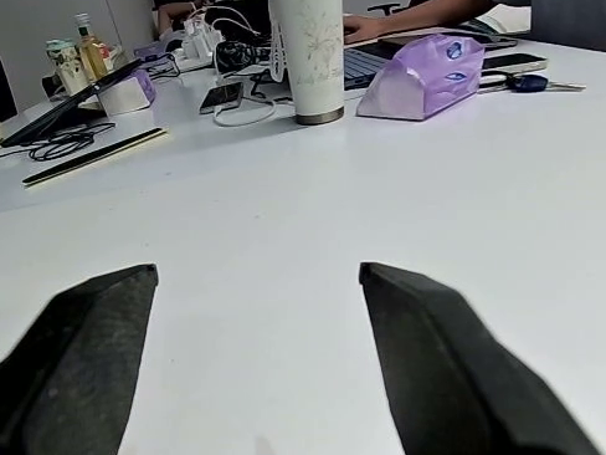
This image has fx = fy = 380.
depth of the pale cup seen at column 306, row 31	425 millimetres.
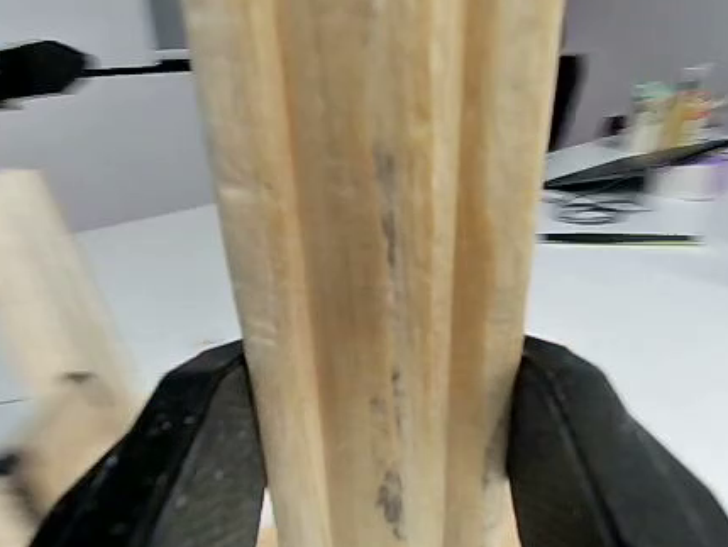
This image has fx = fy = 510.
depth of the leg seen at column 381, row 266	69 millimetres.
